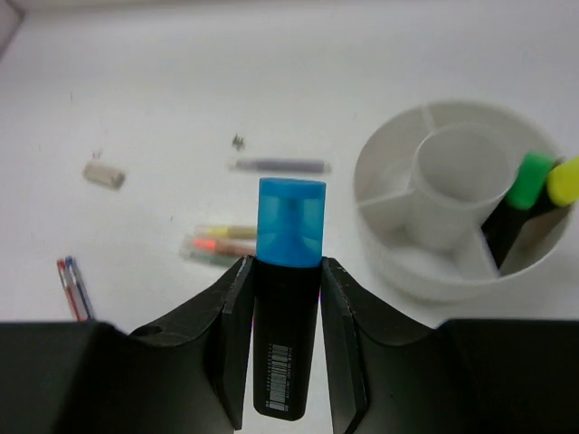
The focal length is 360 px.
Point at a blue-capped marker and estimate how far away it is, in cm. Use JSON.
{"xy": [292, 203], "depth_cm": 13.4}
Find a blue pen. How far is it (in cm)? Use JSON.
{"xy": [69, 261], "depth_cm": 40.3}
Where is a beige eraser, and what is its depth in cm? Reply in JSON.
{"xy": [109, 176], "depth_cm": 43.4}
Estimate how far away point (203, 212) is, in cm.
39.7
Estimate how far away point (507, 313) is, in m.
0.294
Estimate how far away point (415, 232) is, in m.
0.291
